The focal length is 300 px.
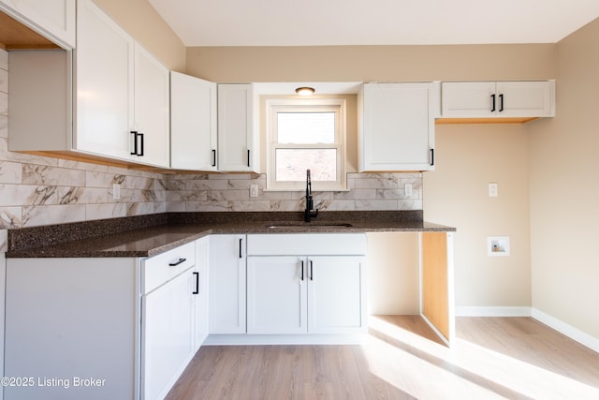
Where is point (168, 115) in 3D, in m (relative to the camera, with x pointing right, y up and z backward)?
(-0.93, 0.59, -2.10)

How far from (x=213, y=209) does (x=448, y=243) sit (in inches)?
77.9

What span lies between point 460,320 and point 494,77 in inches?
83.1

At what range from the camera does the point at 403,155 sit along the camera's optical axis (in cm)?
241

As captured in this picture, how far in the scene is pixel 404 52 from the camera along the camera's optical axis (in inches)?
97.4

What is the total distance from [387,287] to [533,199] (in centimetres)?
154

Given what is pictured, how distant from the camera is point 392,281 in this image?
2752 mm

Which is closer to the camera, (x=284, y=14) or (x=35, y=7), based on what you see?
(x=35, y=7)

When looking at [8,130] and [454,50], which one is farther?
[454,50]

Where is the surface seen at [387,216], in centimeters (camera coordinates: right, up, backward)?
(80, -15, -273)

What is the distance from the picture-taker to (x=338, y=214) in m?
2.74

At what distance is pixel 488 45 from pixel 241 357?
122 inches

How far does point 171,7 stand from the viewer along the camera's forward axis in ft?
6.72

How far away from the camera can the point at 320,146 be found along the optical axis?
111 inches

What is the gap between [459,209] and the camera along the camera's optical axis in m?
2.76

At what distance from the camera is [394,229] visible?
2137 millimetres

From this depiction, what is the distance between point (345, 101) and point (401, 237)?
1.36 metres

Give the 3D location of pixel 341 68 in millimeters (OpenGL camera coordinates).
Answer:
(347, 1092, -2480)

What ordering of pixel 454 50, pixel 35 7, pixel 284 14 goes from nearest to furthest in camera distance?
pixel 35 7 → pixel 284 14 → pixel 454 50

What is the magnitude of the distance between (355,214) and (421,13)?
5.28 ft

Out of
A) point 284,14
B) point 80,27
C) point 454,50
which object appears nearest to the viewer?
point 80,27

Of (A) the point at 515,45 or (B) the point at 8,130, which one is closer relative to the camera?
(B) the point at 8,130

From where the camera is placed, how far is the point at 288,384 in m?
1.77
